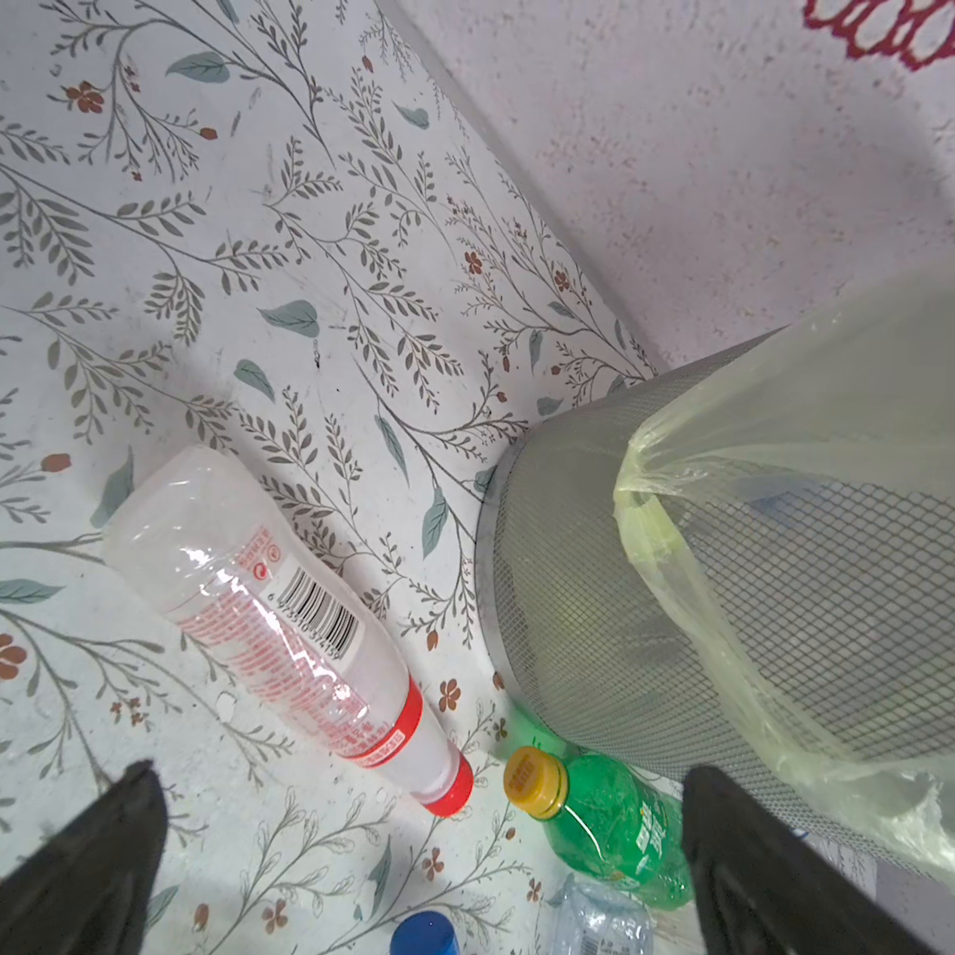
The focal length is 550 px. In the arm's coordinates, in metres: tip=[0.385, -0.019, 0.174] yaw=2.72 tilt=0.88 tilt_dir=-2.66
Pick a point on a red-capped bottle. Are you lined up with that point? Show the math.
Red-capped bottle: pixel (286, 628)
Where the gripper would land, going straight down: (194, 679)
Error right in the image ≈ 0.015 m
Error up in the image ≈ 0.021 m
Image right, in the arm's axes = (cos(yaw), sin(yaw)) = (cos(2.72), sin(2.72)) = (-0.912, 0.409)
Image up, in the arm's axes = (-sin(yaw), cos(yaw)) = (-0.409, -0.912)
Move = error right × image right + error up × image up = 0.015 × (-0.912, 0.409) + 0.021 × (-0.409, -0.912) = (-0.022, -0.013) m
New position = tip + move = (0.385, -0.019) + (-0.022, -0.013) = (0.363, -0.032) m
Distance to move = √((-0.022)² + (-0.013)²) = 0.026 m
Lined up (within 0.02 m)? 0.026 ≥ 0.02, so no
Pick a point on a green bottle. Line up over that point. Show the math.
Green bottle: pixel (616, 823)
Where the gripper would land, going straight down: (194, 679)
Error right in the image ≈ 0.212 m
Error up in the image ≈ -0.085 m
Image right, in the arm's axes = (cos(yaw), sin(yaw)) = (cos(2.72), sin(2.72)) = (-0.912, 0.409)
Image up, in the arm's axes = (-sin(yaw), cos(yaw)) = (-0.409, -0.912)
Move = error right × image right + error up × image up = 0.212 × (-0.912, 0.409) + (-0.085) × (-0.409, -0.912) = (-0.159, 0.164) m
New position = tip + move = (0.385, -0.019) + (-0.159, 0.164) = (0.226, 0.145) m
Distance to move = √((-0.159)² + 0.164²) = 0.228 m
Lined up already (within 0.02 m)? 0.228 ≥ 0.02, so no
